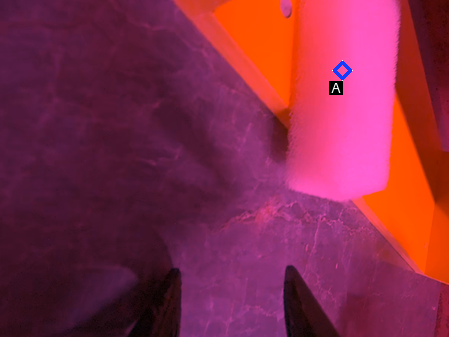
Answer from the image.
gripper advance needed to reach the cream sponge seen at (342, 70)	5.4cm
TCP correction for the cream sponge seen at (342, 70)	5.2cm right and 6.1cm up
